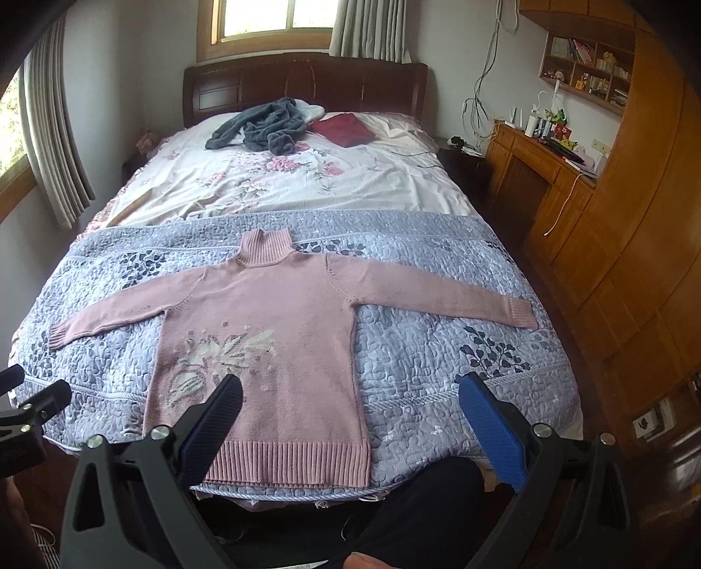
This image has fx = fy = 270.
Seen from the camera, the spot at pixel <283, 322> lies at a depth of 22 inches.
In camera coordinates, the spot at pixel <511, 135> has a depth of 62 inches.
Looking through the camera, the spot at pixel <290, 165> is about 43 inches away.
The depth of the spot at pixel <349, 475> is 15 inches.
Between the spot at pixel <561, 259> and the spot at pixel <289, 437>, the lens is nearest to the spot at pixel <289, 437>.
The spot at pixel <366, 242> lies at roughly 29 inches from the camera.
